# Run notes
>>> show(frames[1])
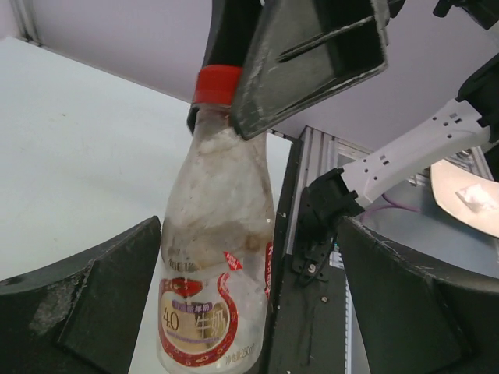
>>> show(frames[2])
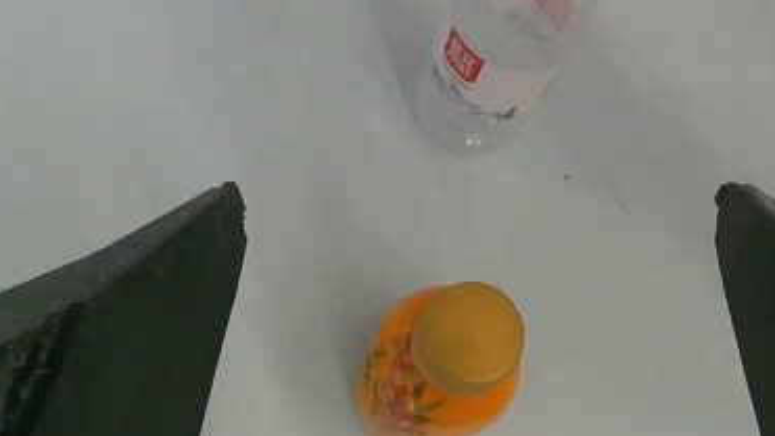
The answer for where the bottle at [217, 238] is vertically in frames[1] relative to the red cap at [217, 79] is down.
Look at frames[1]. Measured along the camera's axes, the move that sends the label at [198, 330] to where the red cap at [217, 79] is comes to 0.008 m to the right, 0.109 m up and 0.004 m forward.
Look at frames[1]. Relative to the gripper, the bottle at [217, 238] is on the left.
